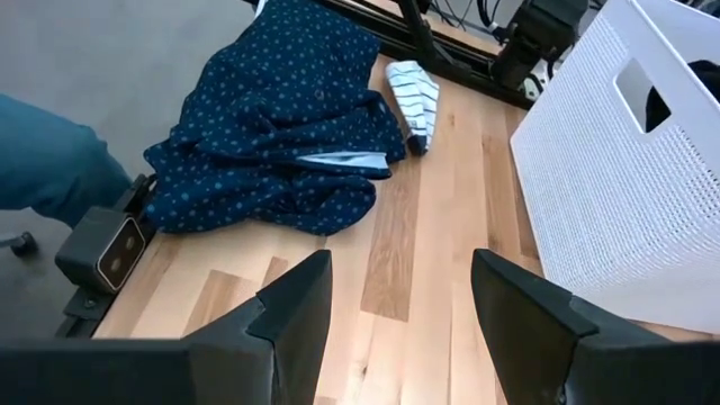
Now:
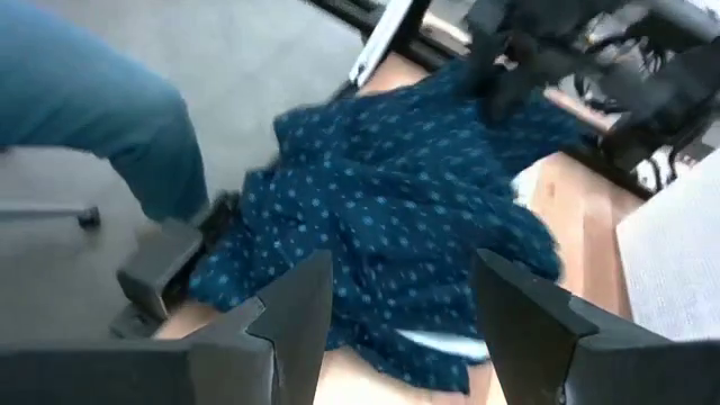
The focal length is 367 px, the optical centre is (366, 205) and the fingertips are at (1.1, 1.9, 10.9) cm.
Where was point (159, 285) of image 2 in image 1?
[97, 261]
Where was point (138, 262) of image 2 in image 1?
[73, 245]
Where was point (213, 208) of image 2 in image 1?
[134, 188]
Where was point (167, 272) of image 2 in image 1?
[102, 251]
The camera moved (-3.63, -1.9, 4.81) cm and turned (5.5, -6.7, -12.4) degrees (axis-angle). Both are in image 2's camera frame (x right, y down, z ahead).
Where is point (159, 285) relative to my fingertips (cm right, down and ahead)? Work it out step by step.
Same point in image 1: (97, 261)
Lens distortion: small
Corrected for the turn = (97, 261) rotated by (-5.5, 6.7, 12.4) degrees = (146, 240)
Shift in y = 240 - 285 = -45 px
Pixels from centre = 240 - 205 = 35 px
Depth = (focal length * move down - pixels from centre * move ahead) / shift = (367 * (-1.9) - 35 * 4.81) / (-45) = (-697.3 - 168.35) / (-45) = -865.65 / (-45) = 19.2 cm
Right of the camera: about -11.0 cm
Down from the camera: about 4.2 cm
Offset = (right, down, depth) - fingertips = (-11.0, 4.2, 19.2) - (1.1, 1.9, 10.9) = (-12.1, 2.3, 8.3) cm
Between the fingers? no
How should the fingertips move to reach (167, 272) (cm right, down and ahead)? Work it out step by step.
Same point in image 1: (102, 251)
Lens distortion: small
Corrected for the turn = (102, 251) rotated by (-5.5, 6.7, 12.4) degrees = (153, 232)
Shift in y = 232 - 272 = -40 px
Pixels from centre = 232 - 205 = 27 px
Depth = (focal length * move down - pixels from centre * move ahead) / shift = (367 * (-1.9) - 27 * 4.81) / (-40) = (-697.3 - 129.87) / (-40) = -827.17 / (-40) = 20.7 cm
Right of the camera: about -11.4 cm
Down from the camera: about 3.9 cm
Offset = (right, down, depth) - fingertips = (-11.4, 3.9, 20.7) - (1.1, 1.9, 10.9) = (-12.5, 2.0, 9.8) cm
Between the fingers? no
